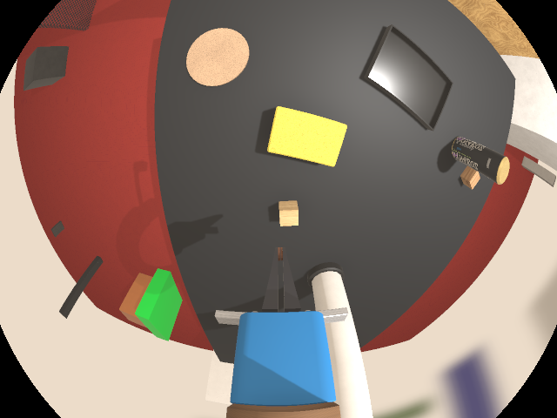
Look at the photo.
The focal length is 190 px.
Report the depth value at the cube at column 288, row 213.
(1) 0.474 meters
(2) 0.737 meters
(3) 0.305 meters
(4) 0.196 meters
3
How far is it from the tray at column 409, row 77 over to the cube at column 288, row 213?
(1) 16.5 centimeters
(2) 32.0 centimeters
2
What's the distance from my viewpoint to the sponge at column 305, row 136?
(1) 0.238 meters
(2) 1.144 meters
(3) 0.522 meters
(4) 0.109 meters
1
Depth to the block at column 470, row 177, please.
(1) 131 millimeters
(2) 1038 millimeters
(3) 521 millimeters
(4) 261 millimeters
4
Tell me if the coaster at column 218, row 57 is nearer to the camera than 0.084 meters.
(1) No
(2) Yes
1
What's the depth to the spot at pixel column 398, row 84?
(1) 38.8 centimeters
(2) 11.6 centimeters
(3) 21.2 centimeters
3
